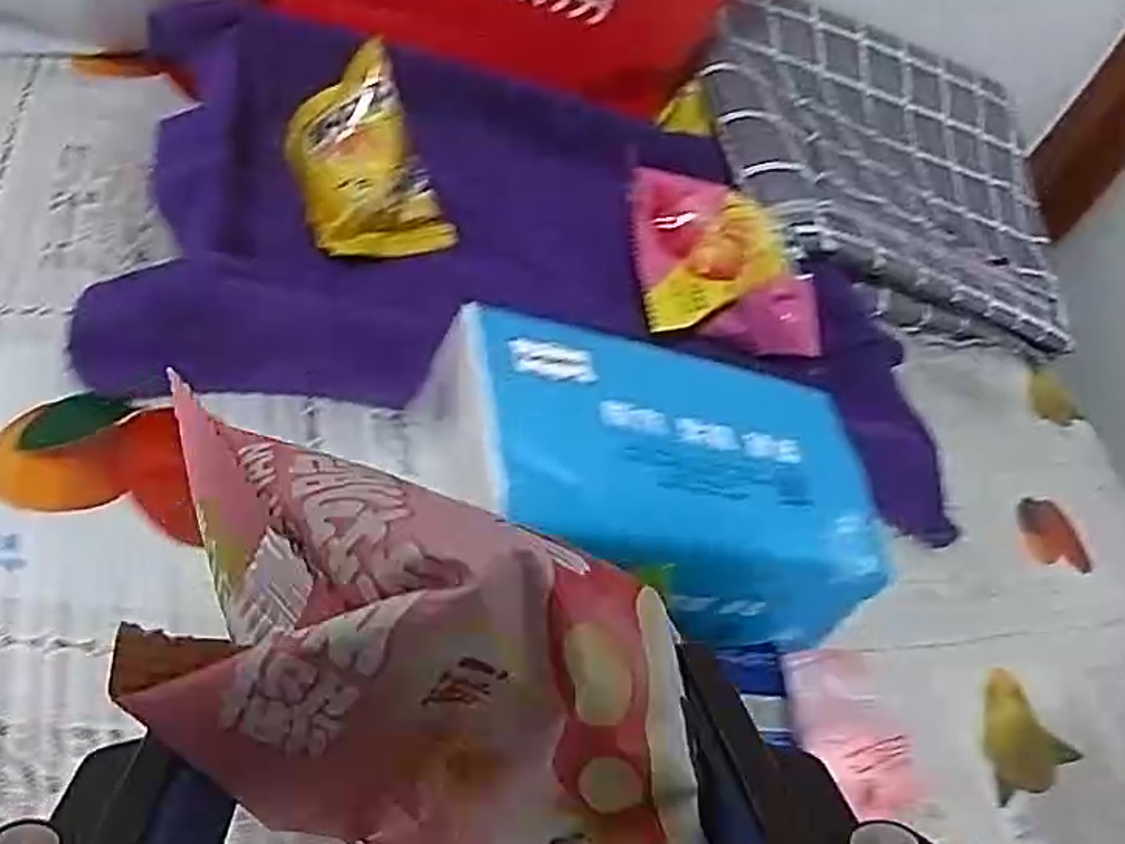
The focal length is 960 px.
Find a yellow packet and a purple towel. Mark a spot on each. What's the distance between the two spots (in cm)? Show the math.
Yellow packet: pixel (369, 194), depth ≈ 36.3 cm
Purple towel: pixel (532, 172), depth ≈ 47.3 cm
Difference in the image plane ≈ 8.2 cm
Depth difference = 47.3 − 36.3 = 11.0 cm
Straight-line distance = √(difference in the image plane² + depth difference²) = √(8.2² + 11.0²) = 13.7 cm
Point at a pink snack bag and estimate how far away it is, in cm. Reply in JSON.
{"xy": [447, 689], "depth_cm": 8.8}
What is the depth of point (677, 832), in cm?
8.9
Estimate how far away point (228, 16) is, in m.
0.40
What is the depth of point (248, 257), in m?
0.33
